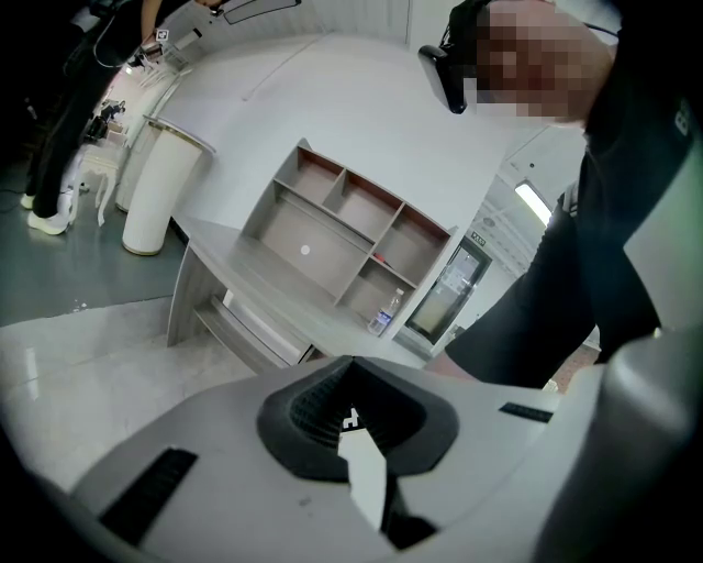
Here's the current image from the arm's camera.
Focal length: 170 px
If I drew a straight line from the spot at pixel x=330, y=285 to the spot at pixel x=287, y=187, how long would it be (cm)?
53.8 centimetres
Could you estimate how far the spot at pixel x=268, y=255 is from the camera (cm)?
76.4 centimetres
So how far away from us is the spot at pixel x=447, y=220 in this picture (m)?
0.758 metres
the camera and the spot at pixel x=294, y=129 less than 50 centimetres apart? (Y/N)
N
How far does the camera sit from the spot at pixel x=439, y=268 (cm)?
77.6 centimetres
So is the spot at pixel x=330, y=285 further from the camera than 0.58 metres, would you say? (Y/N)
Y
